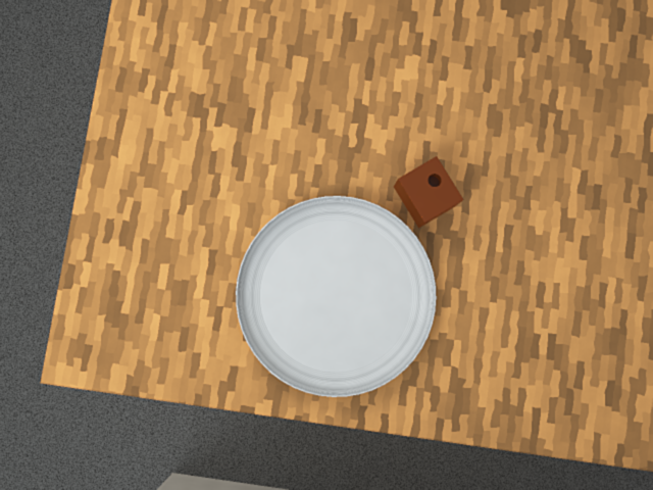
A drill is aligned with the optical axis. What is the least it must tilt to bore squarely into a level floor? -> 6°
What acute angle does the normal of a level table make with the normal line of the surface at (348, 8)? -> 0°
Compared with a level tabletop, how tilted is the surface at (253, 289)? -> 19°
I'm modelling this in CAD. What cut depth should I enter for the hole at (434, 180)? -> 1.4 centimeters
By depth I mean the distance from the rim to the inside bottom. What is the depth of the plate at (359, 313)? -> 1.8 centimeters
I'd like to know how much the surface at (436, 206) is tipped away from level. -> 1°
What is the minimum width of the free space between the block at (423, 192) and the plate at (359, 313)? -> 1.4 centimeters
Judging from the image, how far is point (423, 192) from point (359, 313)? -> 17.0 centimeters
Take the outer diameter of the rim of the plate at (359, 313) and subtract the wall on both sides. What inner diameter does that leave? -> 24.2 centimeters
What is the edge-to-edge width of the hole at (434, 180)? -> 1.6 centimeters
